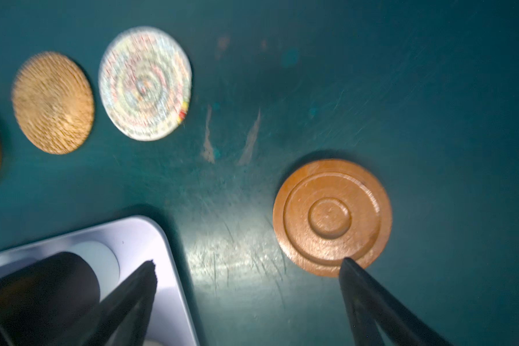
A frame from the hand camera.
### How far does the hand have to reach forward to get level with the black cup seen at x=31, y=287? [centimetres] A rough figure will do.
4 centimetres

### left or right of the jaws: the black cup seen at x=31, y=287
left

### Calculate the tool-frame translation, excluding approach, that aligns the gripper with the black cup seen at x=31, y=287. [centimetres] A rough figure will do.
17 centimetres to the left; 7 centimetres down

